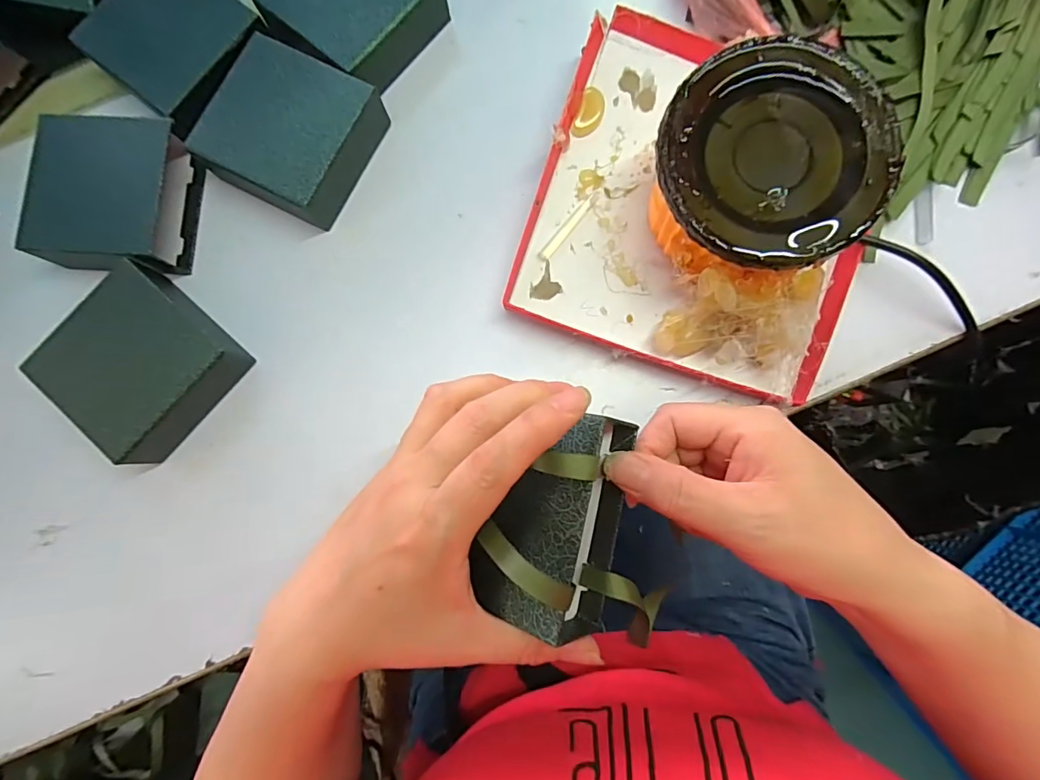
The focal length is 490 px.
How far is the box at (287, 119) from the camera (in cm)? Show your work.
Endpoints: (218, 87), (365, 168)
Real size ≈ 11.2 cm
Apparent size = √((365 - 218)² + (168 - 87)²) = 168 px
Distance from the camera = focal length · real size / apparent size = 490 · 11.2 / 168 = 32.7 cm
